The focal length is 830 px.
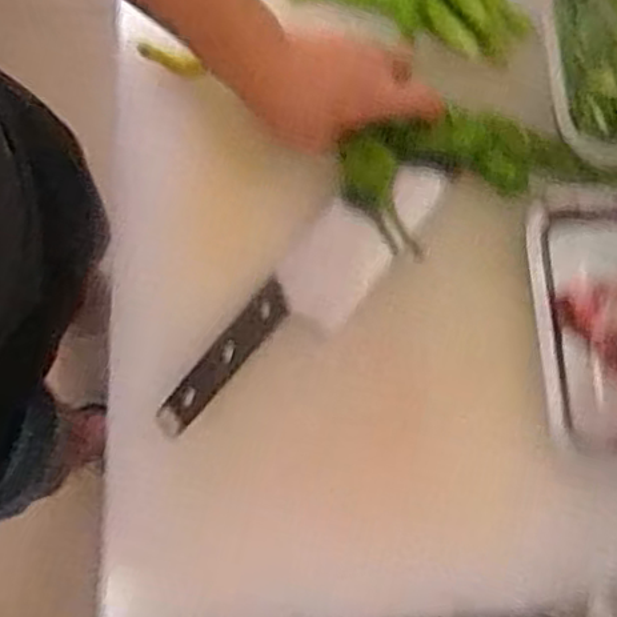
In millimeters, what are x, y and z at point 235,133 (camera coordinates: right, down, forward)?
(-58, -140, 669)

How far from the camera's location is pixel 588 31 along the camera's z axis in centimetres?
66.6

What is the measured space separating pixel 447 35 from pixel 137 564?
460mm

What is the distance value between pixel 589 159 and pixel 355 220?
7.47 inches

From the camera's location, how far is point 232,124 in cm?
67.1

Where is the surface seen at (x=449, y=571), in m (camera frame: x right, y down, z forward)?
(0.101, 0.185, 0.601)

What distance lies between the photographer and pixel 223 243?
716 mm

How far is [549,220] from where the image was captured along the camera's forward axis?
0.622 metres

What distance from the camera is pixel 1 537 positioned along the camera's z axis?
4.884 ft

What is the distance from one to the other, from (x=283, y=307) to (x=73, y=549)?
1037 mm

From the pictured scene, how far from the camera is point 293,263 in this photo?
62.8 cm

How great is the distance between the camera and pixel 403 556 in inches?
24.07

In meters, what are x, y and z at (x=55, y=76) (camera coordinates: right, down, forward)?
(-0.289, -0.268, 0.982)

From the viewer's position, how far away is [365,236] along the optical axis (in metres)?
0.642

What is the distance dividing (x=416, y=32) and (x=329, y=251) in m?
0.193

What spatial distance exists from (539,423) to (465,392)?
0.196ft

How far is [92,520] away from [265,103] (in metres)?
1.132

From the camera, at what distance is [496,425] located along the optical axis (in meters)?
0.627
